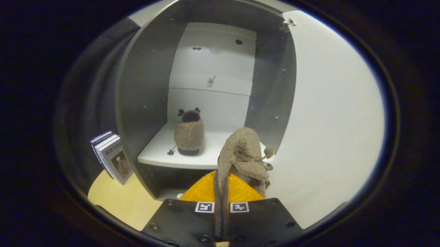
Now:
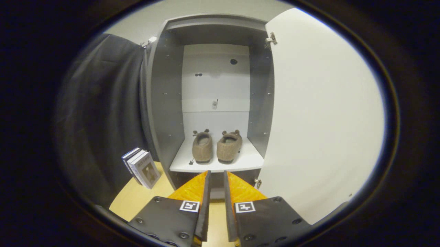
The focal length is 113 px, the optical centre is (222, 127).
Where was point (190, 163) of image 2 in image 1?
[170, 153]
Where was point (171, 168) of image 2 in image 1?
[140, 158]
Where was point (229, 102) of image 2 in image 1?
[228, 82]
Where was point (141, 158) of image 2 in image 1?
[111, 144]
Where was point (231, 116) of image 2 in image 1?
[227, 99]
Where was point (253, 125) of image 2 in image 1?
[256, 111]
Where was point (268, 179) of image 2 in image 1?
[282, 179]
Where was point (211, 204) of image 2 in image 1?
hidden
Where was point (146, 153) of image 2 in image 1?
[118, 138]
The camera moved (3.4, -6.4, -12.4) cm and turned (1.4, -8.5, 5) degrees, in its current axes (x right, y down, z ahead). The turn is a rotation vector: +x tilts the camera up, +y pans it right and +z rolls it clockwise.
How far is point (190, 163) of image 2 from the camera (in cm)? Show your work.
In image 1: (170, 153)
Lens distortion: too large to triangulate
Estimated depth: about 36.8 cm
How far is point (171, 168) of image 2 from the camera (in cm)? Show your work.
In image 1: (140, 158)
Lens distortion: too large to triangulate
Estimated depth: about 33.0 cm
